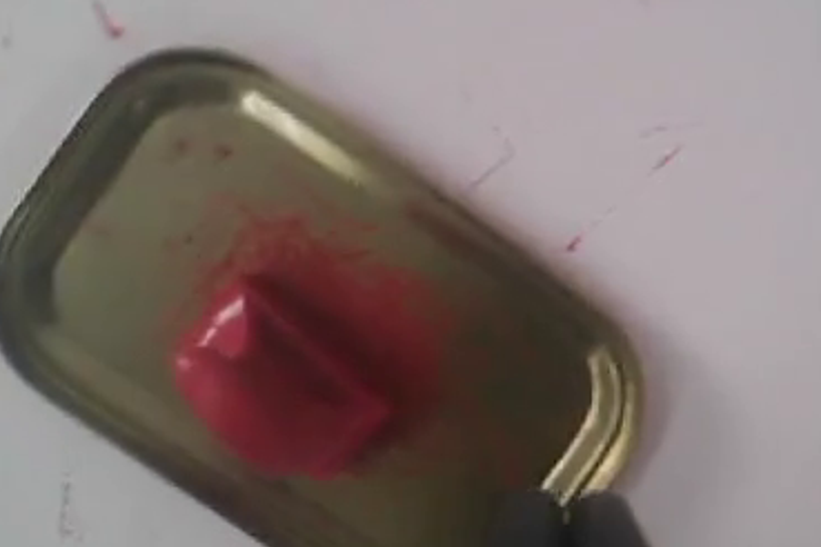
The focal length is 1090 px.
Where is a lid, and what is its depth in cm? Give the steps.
Position in the image: (121, 227)
Edges: (205, 504), (429, 180)
Apparent span = √((429 - 205)² + (504 - 180)²) = 394 px
Actual span ≈ 8.8 cm
Distance from the camera = focal length · actual span / apparent span = 1090 · 8.8 / 394 = 24.3 cm
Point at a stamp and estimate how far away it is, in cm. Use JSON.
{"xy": [285, 379], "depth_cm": 23.0}
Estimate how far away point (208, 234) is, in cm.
24.2
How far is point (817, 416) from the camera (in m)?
0.250
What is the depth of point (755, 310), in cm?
24.8
